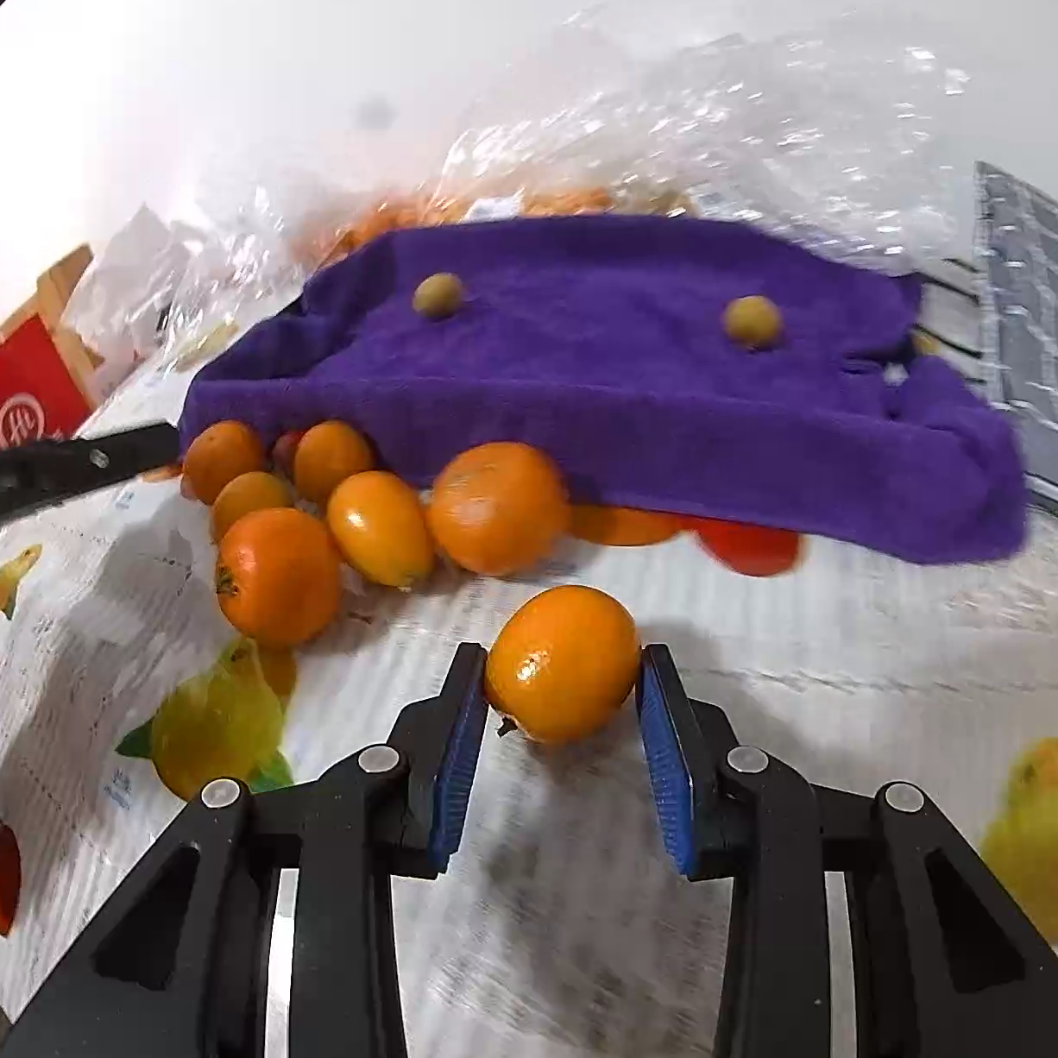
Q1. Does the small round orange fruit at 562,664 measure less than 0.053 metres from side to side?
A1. yes

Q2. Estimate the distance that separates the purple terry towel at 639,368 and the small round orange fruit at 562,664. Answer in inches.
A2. 6 inches

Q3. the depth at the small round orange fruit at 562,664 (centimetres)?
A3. 10 centimetres

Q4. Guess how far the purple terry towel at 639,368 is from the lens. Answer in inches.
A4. 9 inches

